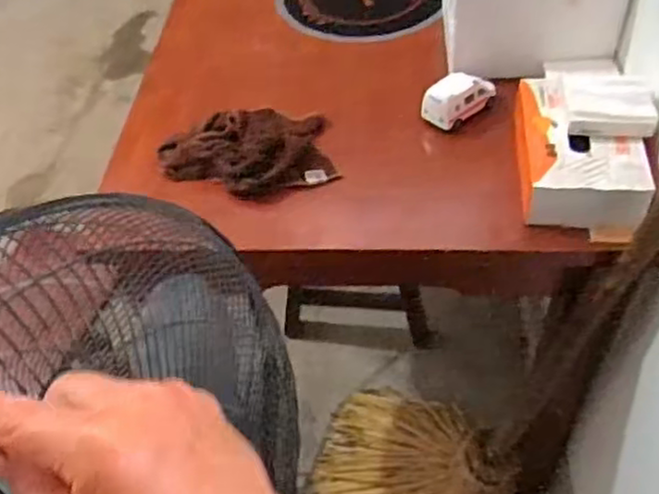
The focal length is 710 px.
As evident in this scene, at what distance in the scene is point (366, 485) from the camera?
1.320m

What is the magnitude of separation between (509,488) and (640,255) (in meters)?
0.596

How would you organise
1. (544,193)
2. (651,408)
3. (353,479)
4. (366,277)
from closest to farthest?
1. (651,408)
2. (544,193)
3. (353,479)
4. (366,277)

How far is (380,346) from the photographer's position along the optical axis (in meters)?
1.513

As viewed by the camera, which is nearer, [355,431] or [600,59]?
[600,59]

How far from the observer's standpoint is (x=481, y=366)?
1359 mm

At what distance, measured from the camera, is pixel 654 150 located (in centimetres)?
82.0

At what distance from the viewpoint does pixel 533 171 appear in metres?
0.817

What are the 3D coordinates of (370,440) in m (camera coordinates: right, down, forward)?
(0.075, 0.362, 1.354)

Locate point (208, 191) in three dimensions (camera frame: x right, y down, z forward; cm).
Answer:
(-15.3, -7.0, 88.3)

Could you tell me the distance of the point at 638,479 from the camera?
2.782ft

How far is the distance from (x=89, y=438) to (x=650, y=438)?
2.428ft

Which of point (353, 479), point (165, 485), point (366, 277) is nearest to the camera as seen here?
point (165, 485)

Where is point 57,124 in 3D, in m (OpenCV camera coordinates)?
(-0.815, -0.367, 2.051)

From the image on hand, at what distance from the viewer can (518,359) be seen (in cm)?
129.2

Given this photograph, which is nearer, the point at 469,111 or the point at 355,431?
the point at 469,111

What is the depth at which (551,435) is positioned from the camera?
3.900ft

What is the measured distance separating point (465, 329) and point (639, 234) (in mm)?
636

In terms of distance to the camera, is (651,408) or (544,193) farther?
(544,193)

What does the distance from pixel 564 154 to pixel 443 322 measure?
0.635 m

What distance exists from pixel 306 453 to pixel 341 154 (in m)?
0.689

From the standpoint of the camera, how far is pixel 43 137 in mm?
2020

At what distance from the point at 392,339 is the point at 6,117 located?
1397mm
